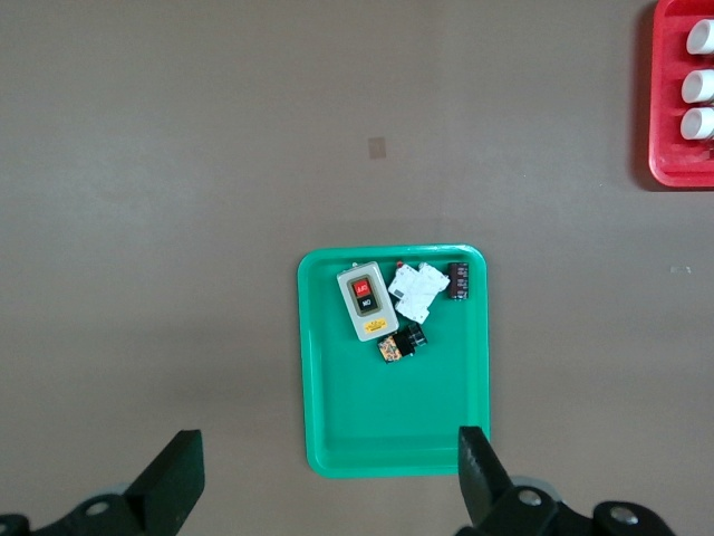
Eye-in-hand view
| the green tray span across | 268 mm. |
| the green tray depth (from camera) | 642 mm. |
